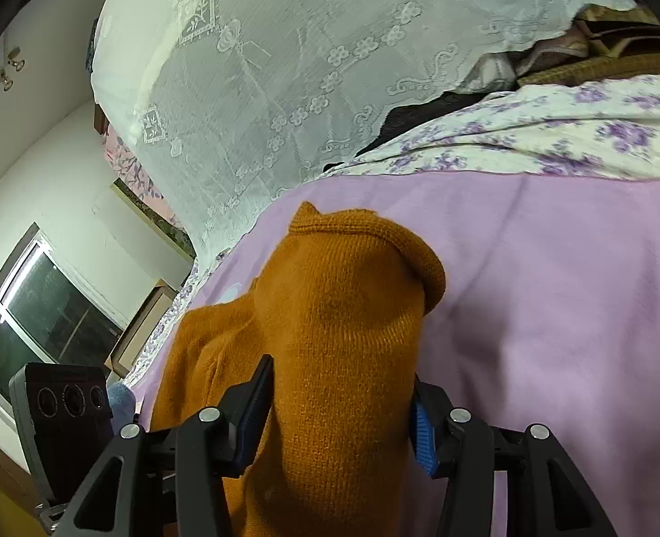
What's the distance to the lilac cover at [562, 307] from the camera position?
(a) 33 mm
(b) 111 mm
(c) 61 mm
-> (b) 111 mm
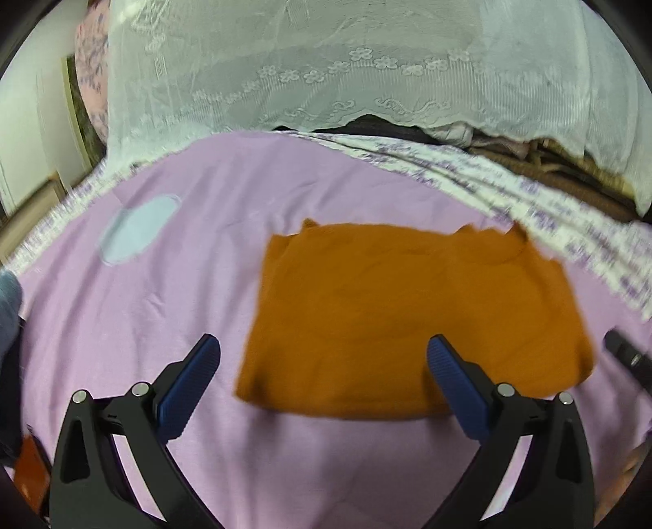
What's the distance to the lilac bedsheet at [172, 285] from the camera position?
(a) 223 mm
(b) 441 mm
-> (a) 223 mm
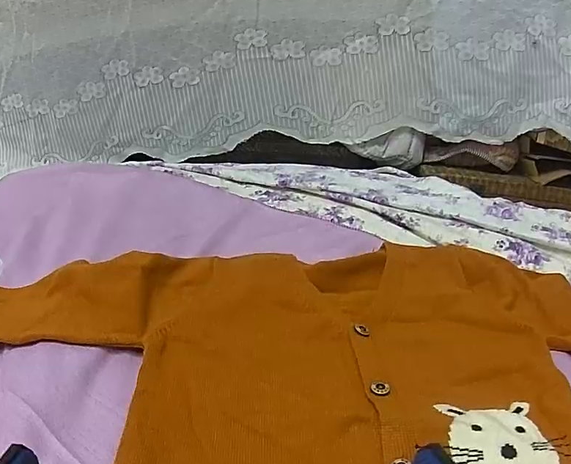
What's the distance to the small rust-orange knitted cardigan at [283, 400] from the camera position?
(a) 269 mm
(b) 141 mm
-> (a) 269 mm
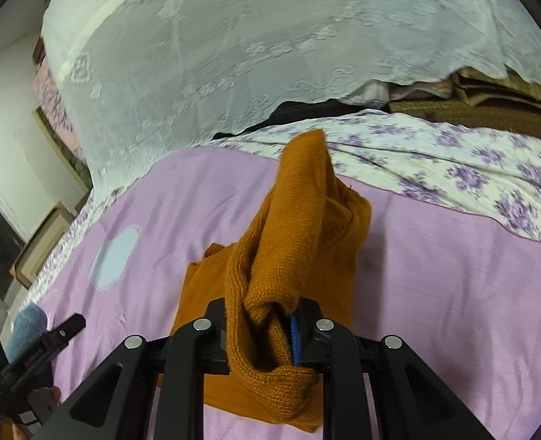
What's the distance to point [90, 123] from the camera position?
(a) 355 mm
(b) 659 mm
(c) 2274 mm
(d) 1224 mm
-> (b) 659 mm
